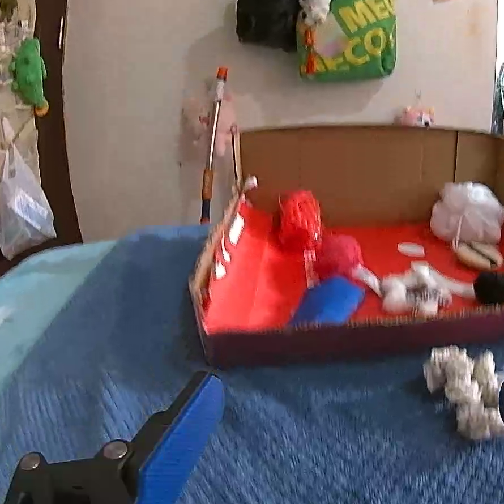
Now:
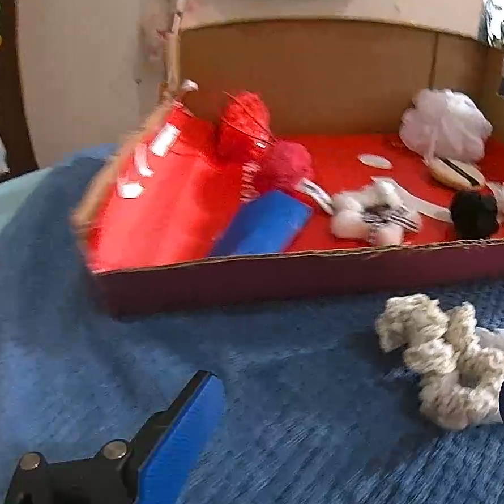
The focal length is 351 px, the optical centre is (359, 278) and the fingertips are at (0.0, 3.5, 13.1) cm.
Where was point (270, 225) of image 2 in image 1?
[335, 304]
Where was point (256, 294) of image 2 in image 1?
[331, 352]
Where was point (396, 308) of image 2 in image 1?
[436, 356]
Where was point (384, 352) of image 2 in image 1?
[430, 392]
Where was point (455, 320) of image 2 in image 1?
[479, 363]
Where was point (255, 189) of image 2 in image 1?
[316, 275]
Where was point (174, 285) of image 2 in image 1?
[267, 344]
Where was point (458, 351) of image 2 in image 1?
[483, 386]
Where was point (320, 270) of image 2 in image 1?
[379, 334]
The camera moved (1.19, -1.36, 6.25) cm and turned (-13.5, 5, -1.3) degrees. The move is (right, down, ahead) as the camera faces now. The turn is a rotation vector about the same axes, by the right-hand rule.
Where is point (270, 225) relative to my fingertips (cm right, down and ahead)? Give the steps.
In image 1: (335, 304)
Lens distortion: too large to triangulate
Depth by eye ≈ 20.0 cm
Right of the camera ≈ -5.2 cm
Down from the camera ≈ -3.1 cm
From the fingertips = (right, down, depth) − fingertips = (-5.2, -3.1, 20.0) − (0.0, 3.5, 13.1) = (-5.2, -6.6, 6.9) cm
Is that point where the fingertips would close? no
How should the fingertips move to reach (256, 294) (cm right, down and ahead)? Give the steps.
In image 1: (331, 352)
Lens distortion: too large to triangulate
Depth by eye ≈ 16.5 cm
Right of the camera ≈ -5.0 cm
Down from the camera ≈ 0.7 cm
From the fingertips = (right, down, depth) − fingertips = (-5.0, 0.7, 16.5) − (0.0, 3.5, 13.1) = (-5.0, -2.8, 3.4) cm
Is that point where the fingertips would close? no
